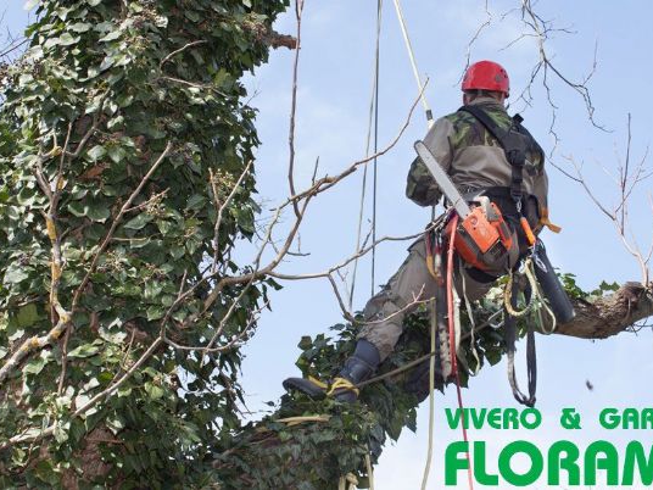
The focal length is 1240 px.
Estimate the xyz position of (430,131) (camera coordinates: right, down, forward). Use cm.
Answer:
(53, -58, 635)

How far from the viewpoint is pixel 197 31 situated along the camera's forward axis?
19.2 ft

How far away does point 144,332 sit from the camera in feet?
17.7

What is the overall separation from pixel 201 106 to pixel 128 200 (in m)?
0.80

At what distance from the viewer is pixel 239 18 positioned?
19.3ft

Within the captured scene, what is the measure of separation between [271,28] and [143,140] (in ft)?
3.45

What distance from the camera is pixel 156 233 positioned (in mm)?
5426

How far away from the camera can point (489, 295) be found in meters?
6.96

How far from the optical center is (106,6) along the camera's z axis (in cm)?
570

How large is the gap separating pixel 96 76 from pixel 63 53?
216 millimetres

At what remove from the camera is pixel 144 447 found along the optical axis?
5.32 m

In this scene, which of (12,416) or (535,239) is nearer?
(12,416)

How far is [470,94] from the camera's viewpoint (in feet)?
21.9

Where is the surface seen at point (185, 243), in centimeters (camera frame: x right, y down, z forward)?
(-61, -1, 540)

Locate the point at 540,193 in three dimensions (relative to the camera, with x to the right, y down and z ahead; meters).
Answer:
(1.15, -0.28, 6.70)

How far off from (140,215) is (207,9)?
1121 millimetres

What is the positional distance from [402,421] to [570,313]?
42.4 inches

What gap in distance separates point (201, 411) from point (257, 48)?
1.80 m

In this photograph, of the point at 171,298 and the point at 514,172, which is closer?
the point at 171,298

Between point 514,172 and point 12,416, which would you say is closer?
point 12,416

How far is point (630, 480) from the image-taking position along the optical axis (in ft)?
23.9
